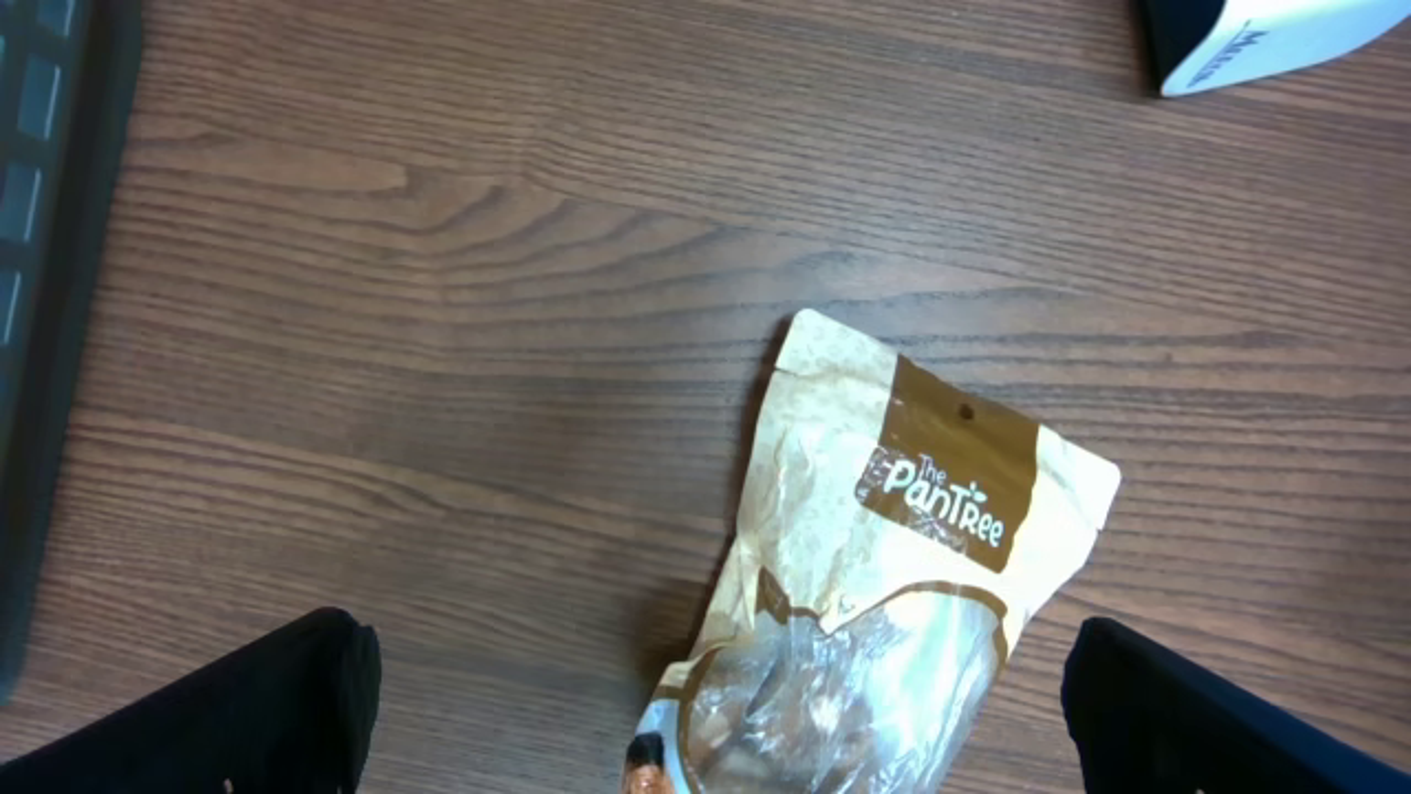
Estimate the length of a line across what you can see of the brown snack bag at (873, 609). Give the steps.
Actual size ≈ 11.6 cm
Endpoints: (727, 554), (1005, 660)
Apparent size = √((1005 − 727)² + (660 − 554)²) = 298 px
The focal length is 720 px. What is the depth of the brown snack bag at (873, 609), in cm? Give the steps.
Distance from the camera = focal length × actual size / apparent size = 720 × 11.6 / 298 = 28.0 cm
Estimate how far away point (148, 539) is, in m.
0.298
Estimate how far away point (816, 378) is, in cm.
26.7
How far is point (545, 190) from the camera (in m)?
0.297
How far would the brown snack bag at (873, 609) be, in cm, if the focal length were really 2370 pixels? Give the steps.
Distance from the camera = focal length × actual size / apparent size = 2370 × 11.6 / 298 = 92.3 cm
